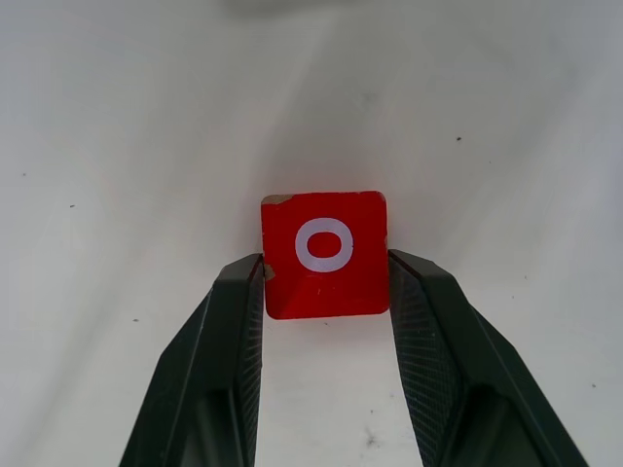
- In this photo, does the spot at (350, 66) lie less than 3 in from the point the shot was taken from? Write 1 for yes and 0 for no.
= 0
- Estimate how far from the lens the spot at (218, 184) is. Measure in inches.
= 4
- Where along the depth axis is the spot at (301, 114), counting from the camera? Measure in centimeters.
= 11
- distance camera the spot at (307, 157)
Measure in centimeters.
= 11
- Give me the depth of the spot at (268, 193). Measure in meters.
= 0.11
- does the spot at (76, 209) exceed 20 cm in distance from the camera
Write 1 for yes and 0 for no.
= 0
